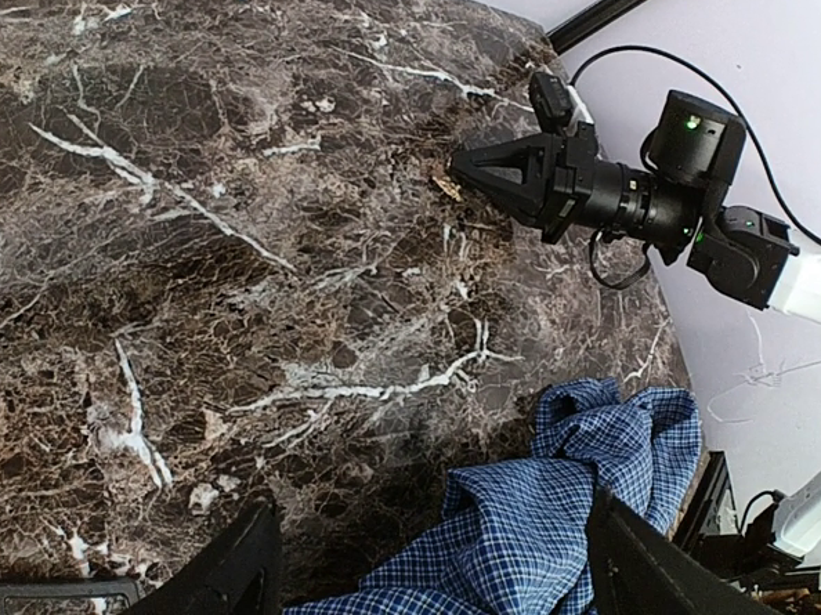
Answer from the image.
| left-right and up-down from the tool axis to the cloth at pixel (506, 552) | 4 cm to the right, 10 cm down |
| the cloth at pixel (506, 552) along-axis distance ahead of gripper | 6 cm |
